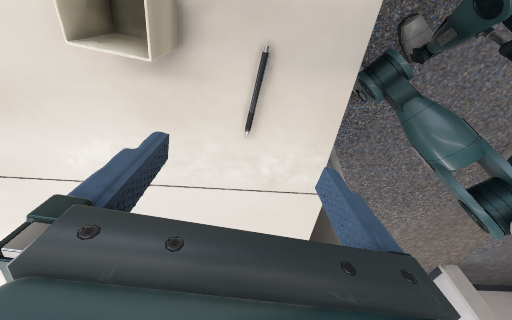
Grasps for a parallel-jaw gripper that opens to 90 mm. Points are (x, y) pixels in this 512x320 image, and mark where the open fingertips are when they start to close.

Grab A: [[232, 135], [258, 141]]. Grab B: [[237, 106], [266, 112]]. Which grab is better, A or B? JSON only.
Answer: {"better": "B", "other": "slips"}

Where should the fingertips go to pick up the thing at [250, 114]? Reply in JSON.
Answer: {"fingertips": [[244, 88], [266, 102]]}

